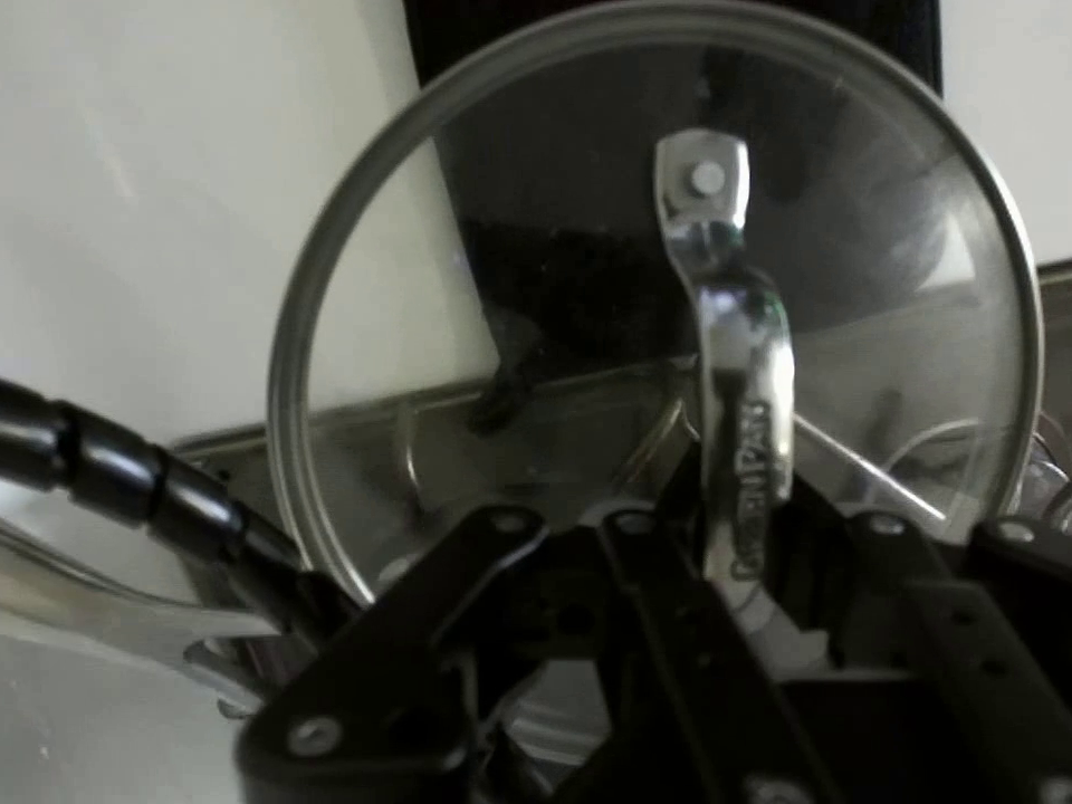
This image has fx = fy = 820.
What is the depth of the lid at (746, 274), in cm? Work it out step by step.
Actual span ≈ 16.5 cm
Opposite edges: (280, 324), (1025, 245)
Apparent span = √((1025 − 280)² + (324 − 245)²) = 749 px
Depth = focal length × actual span / apparent span = 820 × 16.5 / 749 = 18.1 cm
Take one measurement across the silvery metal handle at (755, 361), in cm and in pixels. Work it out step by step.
Actual span ≈ 1.6 cm
Opposite edges: (700, 369), (793, 357)
Apparent span = √((793 − 700)² + (369 − 357)²) = 94 px
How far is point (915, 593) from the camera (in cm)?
10.0
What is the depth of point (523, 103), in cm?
17.0
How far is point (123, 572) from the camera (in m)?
0.351
